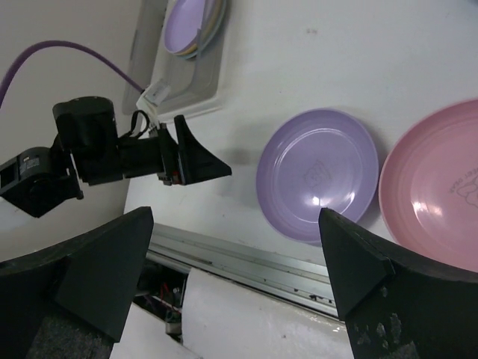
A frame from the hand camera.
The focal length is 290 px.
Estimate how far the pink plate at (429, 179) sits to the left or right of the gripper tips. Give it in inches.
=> 8.7 inches right.
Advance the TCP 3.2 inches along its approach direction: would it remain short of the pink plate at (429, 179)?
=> Yep.
